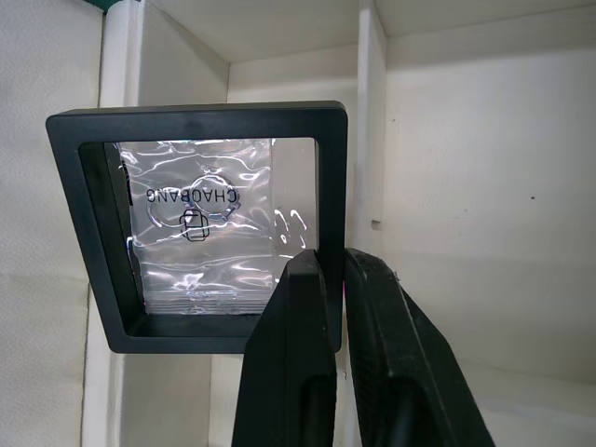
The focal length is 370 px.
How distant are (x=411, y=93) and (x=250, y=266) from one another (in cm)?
11.1

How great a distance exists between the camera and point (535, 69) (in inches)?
5.70

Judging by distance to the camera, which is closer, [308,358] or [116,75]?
[308,358]

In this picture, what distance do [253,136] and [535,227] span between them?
4.79 inches

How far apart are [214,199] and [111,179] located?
0.027 metres

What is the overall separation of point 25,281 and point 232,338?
76mm

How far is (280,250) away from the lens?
10.5 centimetres

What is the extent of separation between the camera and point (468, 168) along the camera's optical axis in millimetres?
154

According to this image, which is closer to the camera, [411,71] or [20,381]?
[20,381]

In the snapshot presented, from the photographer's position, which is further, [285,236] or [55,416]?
[55,416]

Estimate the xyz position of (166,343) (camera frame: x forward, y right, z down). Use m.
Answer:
(0.104, -0.038, 0.034)

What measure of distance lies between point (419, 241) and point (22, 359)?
15.6 centimetres

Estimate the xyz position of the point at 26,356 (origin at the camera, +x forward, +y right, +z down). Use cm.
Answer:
(12.2, -9.2, 4.5)

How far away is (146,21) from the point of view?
13.8 cm

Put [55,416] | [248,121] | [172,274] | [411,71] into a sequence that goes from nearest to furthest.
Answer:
1. [248,121]
2. [172,274]
3. [55,416]
4. [411,71]

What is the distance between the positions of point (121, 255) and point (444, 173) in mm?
130

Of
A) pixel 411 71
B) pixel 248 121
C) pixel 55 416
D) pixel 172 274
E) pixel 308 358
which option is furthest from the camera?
pixel 411 71

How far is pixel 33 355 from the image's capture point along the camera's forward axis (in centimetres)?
12.4

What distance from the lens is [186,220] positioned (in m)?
0.102

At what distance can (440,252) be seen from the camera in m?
0.157

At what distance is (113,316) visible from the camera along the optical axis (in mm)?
103

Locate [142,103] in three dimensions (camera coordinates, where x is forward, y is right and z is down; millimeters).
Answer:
(141, -61, -46)

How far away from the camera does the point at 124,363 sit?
137 millimetres
